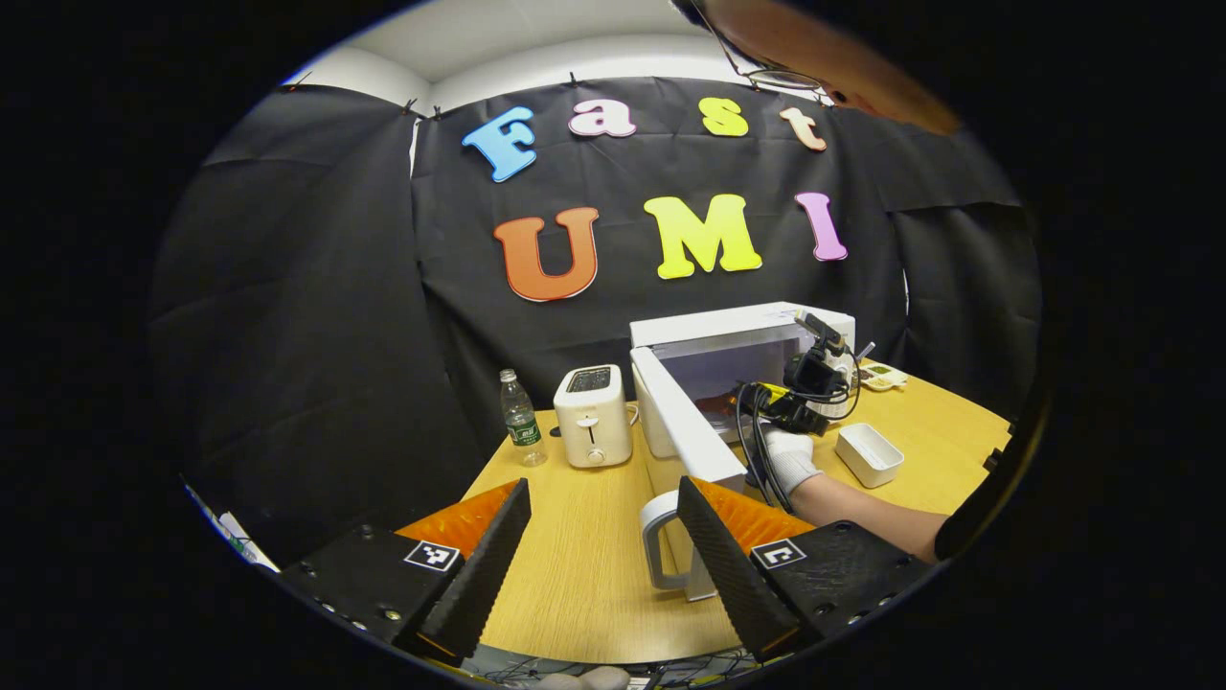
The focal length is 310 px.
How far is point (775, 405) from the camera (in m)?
0.32
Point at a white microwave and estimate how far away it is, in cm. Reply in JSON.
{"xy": [704, 351], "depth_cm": 44.7}
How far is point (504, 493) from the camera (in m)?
0.12
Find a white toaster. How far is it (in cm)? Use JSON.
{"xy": [589, 399], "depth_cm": 48.6}
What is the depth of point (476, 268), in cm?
78.3
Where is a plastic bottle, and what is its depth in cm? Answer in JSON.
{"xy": [517, 405], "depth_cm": 50.8}
